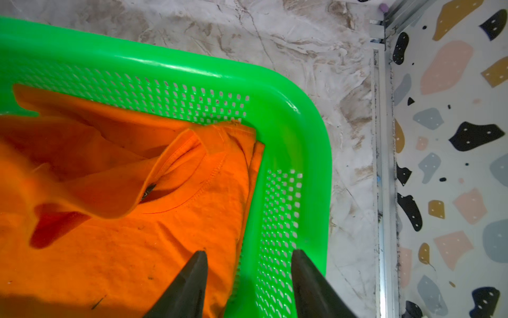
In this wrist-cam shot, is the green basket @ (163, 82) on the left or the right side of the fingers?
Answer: left
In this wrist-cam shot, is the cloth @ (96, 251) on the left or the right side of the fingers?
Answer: left
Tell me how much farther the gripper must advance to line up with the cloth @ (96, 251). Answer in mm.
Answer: 54 mm
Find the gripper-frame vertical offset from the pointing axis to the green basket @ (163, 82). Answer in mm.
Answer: up 75 mm
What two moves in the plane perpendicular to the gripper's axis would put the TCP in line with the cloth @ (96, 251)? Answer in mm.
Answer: left 153 mm, then down 67 mm
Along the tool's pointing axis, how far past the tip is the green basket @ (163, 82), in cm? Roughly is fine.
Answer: 9 cm
